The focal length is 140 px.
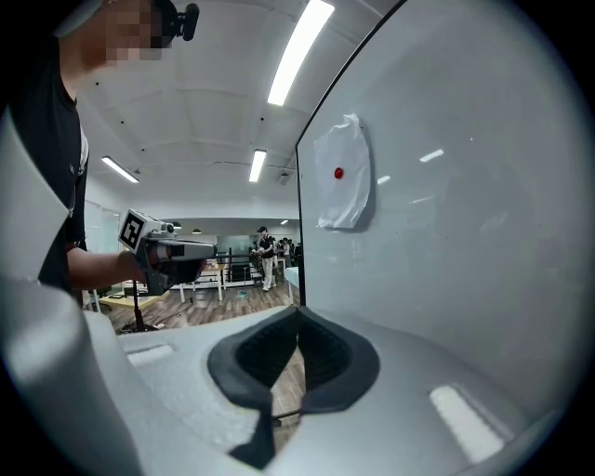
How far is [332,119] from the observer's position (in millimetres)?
361

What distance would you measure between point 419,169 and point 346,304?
0.340m

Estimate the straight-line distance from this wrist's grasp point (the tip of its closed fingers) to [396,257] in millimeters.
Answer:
209

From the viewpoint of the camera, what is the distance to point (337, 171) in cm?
36.1

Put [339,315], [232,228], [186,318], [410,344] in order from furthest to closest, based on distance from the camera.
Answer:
[232,228]
[186,318]
[339,315]
[410,344]

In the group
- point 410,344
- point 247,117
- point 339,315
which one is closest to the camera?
point 410,344

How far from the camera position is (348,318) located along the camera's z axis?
32.9 cm

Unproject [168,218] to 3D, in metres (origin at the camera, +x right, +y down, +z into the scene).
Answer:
(-3.885, -0.572, 3.324)

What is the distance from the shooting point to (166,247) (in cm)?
19.7

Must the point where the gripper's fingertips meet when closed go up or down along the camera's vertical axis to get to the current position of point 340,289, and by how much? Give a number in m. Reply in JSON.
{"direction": "down", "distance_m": 0.093}

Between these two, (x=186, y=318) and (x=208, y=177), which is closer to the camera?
(x=186, y=318)

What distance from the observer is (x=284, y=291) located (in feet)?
11.841

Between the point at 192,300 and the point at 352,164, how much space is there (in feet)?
12.416

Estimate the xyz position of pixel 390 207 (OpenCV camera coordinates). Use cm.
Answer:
(16.7, -5.3, 22.5)

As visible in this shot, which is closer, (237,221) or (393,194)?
(393,194)

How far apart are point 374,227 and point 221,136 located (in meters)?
3.710

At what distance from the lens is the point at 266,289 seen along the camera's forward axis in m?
3.783

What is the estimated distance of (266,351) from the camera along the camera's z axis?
0.071 metres

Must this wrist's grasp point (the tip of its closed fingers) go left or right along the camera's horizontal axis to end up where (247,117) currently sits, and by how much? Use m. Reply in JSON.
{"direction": "left", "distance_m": 0.981}

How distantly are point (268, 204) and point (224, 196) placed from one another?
4.631 feet

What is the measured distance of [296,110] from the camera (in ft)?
6.971

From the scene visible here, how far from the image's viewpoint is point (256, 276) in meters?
4.198

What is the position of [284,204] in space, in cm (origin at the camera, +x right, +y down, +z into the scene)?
(-44.2, -109.8, 472.2)

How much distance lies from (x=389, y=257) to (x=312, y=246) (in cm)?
32.5

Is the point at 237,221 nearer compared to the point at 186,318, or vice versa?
the point at 186,318

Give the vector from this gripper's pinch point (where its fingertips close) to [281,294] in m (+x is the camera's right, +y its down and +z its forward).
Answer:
(-0.417, 1.409, 3.310)

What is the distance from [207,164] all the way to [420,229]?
4713 millimetres
